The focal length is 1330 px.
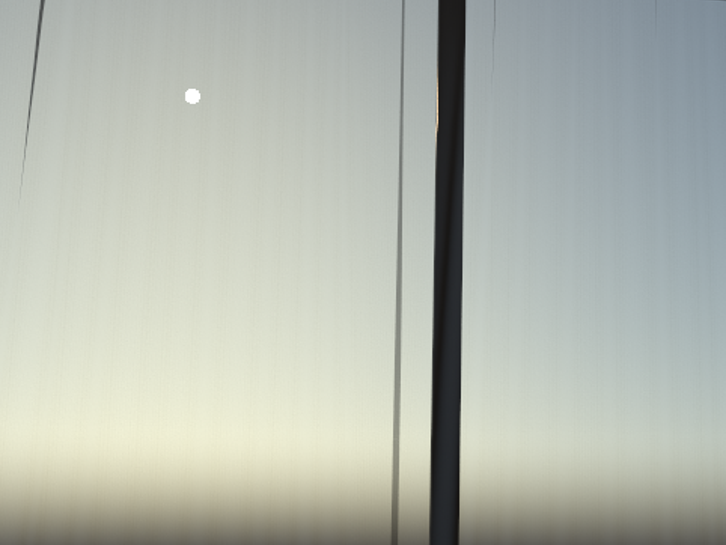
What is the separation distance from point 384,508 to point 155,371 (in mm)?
659

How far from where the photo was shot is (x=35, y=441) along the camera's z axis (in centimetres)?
341

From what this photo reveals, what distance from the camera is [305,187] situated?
139 inches

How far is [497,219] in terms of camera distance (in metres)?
3.53

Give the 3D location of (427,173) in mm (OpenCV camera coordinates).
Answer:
(171, -259, 3517)

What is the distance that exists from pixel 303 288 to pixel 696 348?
1035 millimetres

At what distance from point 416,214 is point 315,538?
2.85 ft

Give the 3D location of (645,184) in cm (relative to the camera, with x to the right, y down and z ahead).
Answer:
(75, -24, 347)

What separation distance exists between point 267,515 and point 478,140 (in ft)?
3.59

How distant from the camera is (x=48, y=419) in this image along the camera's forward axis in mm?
3380

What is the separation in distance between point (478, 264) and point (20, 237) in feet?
3.66

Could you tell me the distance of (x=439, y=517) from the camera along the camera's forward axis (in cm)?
334

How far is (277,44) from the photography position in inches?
142

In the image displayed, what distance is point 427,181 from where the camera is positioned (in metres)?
3.51

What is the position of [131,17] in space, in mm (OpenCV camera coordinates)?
(-578, -653, 3584)

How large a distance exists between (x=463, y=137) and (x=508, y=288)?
0.43 meters

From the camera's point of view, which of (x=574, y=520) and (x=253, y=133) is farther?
(x=253, y=133)

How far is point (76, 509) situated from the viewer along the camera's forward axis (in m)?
3.38

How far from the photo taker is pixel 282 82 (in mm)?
3558

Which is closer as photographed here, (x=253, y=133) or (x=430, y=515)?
(x=430, y=515)
